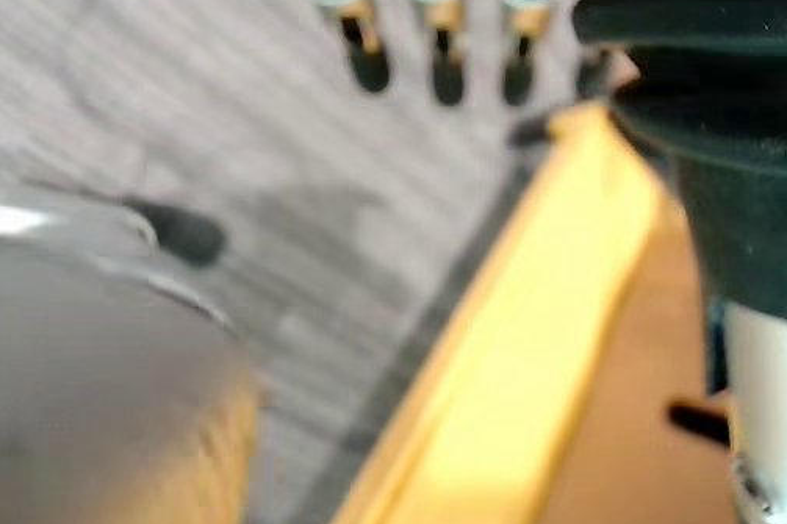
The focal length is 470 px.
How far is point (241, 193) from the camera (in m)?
0.509
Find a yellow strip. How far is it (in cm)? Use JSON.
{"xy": [454, 479], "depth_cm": 41.6}
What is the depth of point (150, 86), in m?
0.474
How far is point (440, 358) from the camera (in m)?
0.450
